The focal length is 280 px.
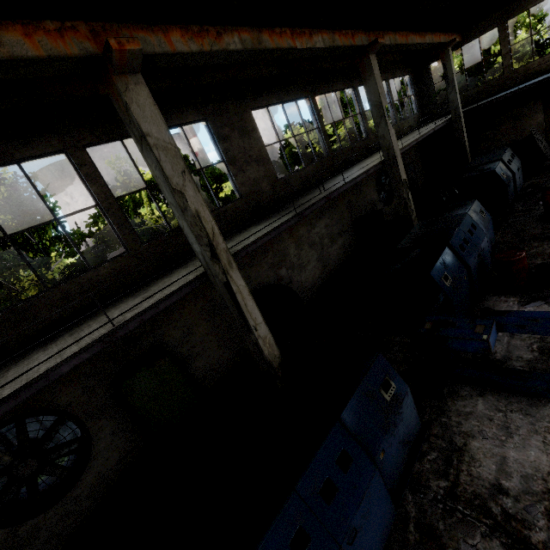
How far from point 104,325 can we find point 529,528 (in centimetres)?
661

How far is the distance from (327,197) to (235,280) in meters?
4.73

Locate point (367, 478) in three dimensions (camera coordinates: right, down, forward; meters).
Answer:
(1.26, 2.78, 3.76)

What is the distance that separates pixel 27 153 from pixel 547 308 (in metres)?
12.1

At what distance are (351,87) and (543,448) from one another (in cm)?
1602

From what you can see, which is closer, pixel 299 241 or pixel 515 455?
pixel 515 455

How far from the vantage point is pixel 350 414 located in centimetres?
412

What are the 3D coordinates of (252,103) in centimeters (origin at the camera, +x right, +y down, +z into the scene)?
(-82, -614, 985)

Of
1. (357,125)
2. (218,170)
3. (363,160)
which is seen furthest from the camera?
(218,170)

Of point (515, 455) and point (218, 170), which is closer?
point (515, 455)

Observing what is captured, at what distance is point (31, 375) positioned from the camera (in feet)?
13.5

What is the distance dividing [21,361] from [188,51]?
657 centimetres

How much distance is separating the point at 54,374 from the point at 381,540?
533 cm

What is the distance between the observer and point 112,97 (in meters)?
4.59

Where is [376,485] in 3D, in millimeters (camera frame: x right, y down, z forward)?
(1428, 2958, 3855)

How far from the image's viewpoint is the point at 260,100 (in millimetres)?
10125

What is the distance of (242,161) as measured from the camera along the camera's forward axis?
9500 mm

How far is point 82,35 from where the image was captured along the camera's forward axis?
13.2 feet

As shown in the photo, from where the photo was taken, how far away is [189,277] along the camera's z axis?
5797mm

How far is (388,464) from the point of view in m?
4.27

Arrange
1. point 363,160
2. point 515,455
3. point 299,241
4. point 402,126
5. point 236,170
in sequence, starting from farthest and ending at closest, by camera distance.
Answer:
point 402,126, point 363,160, point 299,241, point 236,170, point 515,455

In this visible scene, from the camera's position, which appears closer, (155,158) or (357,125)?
(155,158)

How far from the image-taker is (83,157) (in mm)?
6488
